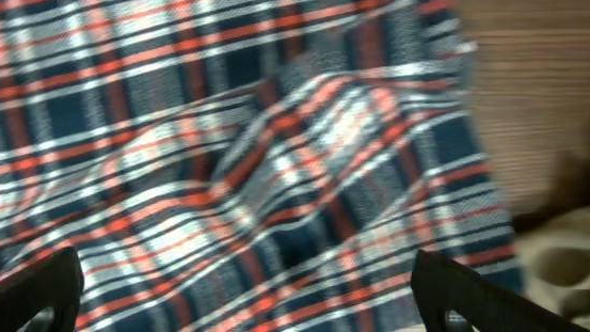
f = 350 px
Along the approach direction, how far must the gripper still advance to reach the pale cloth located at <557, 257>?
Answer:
5.5 centimetres.
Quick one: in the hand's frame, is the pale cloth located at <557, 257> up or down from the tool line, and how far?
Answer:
4.9 centimetres down.
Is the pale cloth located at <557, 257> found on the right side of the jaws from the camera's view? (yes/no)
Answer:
Yes.
